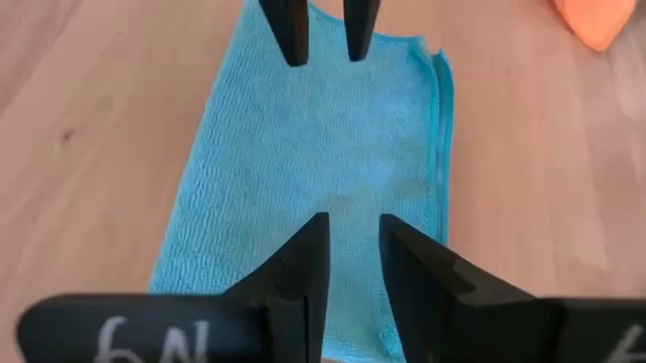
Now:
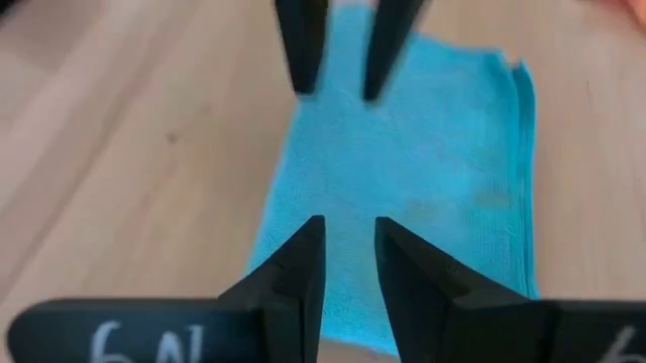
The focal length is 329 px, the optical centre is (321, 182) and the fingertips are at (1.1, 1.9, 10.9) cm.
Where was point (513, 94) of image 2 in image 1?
[434, 83]
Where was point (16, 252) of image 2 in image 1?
out of view
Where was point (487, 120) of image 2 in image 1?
[408, 109]
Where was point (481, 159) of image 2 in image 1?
[402, 148]
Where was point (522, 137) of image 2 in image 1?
[441, 126]
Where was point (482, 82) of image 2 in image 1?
[405, 70]
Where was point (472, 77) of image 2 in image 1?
[395, 66]
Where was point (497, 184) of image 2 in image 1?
[416, 173]
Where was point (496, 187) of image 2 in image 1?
[414, 176]
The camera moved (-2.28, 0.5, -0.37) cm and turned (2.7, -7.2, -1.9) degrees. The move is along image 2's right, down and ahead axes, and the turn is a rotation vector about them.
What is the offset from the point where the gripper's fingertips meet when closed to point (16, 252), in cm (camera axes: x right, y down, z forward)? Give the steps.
Match in image 1: out of view, so can't triangulate
Estimated depth: about 14.5 cm
Right of the camera: about -13.6 cm
Down from the camera: about 3.1 cm
From the fingertips = (right, down, depth) - fingertips = (-13.6, 3.1, 14.5) - (1.1, 1.9, 10.9) = (-14.7, 1.2, 3.6) cm
If I closed now, would that point be between the fingertips? no
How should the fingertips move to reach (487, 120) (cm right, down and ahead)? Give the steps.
Match in image 1: (408, 109)
Lens distortion: small
With the camera's turn undone = (408, 109) rotated by (-2.7, 7.2, 1.9) degrees = (455, 126)
Parallax in x = 455 - 487 = -32 px
Pixels from centre = 455 - 321 = 134 px
Depth = (focal length * move right - pixels from centre * move ahead) / parallax = (329 * (-2.28) - 134 * (-0.37)) / (-32) = (-750.12 - (-49.58)) / (-32) = -700.54 / (-32) = 21.9 cm
Right of the camera = (x - centre x) * depth / focal length = (487 - 321) * 21.9 / 329 = 11.0 cm
Down from the camera = (y - centre y) * depth / focal length = (120 - 182) * 21.9 / 329 = -4.1 cm
From the fingertips = (right, down, depth) - fingertips = (11.0, -4.1, 21.9) - (1.1, 1.9, 10.9) = (9.9, -6.0, 11.0) cm
If I closed now, would that point be between the fingertips? no
